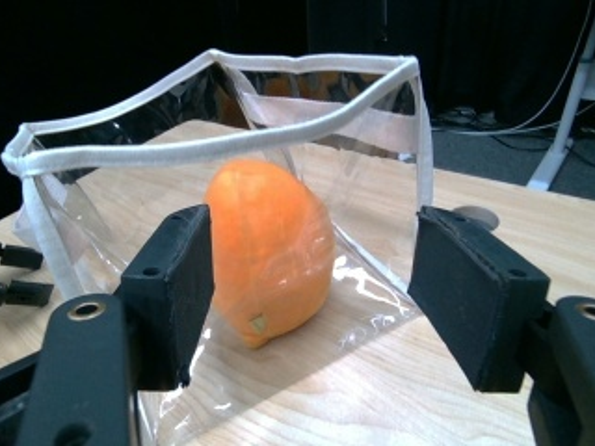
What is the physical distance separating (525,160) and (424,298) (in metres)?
1.871

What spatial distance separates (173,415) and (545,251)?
1.174 ft

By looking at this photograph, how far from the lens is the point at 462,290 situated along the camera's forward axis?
0.278 feet

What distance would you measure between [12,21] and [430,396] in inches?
43.39

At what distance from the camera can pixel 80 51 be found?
1.021 meters

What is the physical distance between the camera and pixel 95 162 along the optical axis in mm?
185

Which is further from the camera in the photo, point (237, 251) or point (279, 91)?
point (279, 91)

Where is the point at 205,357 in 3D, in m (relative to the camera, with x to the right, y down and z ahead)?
(-0.077, 0.112, 0.333)

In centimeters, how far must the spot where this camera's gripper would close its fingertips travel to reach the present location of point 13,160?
18.4

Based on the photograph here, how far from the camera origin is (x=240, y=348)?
336mm

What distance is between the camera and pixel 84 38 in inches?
40.10

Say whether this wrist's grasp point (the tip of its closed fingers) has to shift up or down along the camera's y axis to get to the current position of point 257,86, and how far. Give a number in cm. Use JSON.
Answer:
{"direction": "up", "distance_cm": 11.9}

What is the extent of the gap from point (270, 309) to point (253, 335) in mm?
37

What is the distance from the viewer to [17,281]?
37.8 centimetres

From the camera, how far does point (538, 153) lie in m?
1.743

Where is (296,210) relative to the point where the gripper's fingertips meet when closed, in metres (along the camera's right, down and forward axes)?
(-0.005, -0.015, 0.180)

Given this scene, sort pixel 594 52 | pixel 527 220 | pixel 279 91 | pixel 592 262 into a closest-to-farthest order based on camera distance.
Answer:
pixel 279 91
pixel 592 262
pixel 527 220
pixel 594 52

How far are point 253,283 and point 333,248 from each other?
76 millimetres

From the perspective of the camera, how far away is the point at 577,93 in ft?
5.049

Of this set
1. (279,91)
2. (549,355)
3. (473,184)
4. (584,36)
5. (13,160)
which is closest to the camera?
(549,355)

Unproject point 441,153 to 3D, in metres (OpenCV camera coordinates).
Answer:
(0.641, -0.311, 1.831)

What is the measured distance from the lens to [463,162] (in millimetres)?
1745

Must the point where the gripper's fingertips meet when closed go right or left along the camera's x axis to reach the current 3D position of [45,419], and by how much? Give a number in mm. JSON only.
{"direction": "left", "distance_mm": 34}

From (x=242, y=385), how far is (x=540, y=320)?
0.891 feet

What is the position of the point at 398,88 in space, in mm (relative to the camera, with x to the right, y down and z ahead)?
(61, -81, 245)

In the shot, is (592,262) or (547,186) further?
(547,186)

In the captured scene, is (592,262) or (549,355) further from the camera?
(592,262)
